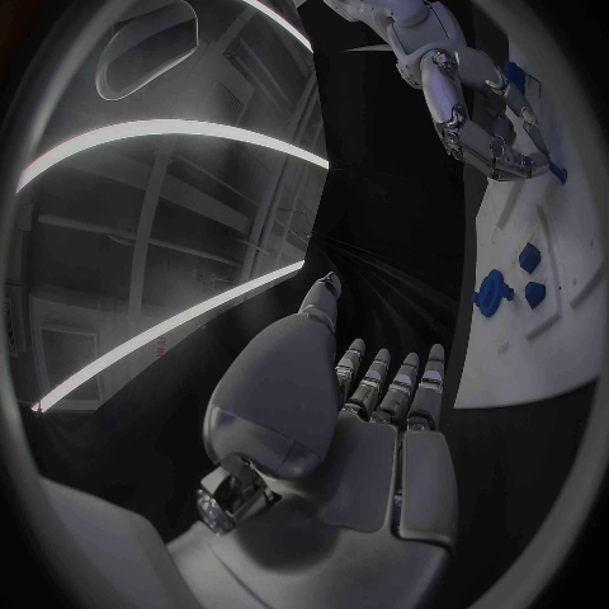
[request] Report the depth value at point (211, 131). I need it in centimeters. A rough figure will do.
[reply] 98
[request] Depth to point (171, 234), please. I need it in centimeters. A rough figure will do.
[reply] 167
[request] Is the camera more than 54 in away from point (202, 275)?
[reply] Yes
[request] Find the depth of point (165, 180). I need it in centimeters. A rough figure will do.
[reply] 130
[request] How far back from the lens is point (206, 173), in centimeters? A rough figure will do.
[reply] 175
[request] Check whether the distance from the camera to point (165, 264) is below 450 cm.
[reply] Yes
